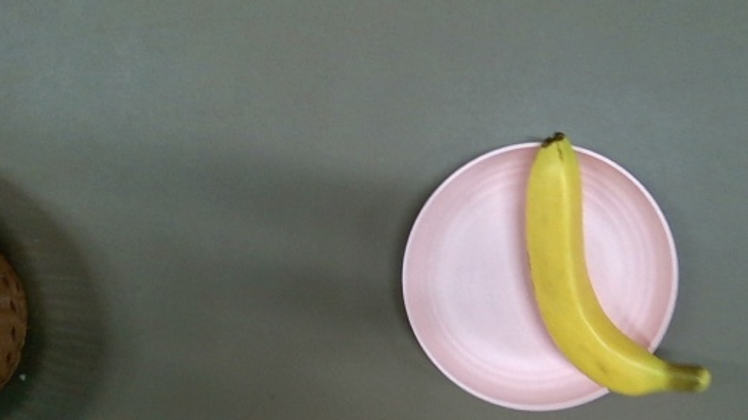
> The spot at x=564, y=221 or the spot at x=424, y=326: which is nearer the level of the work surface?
spot at x=424, y=326
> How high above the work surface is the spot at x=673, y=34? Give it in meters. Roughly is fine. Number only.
0.00
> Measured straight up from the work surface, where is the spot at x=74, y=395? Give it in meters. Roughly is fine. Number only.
0.00
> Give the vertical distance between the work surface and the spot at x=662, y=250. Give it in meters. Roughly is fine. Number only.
0.02
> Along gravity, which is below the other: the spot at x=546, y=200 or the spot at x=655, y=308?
spot at x=655, y=308
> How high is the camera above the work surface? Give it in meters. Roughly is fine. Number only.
0.43
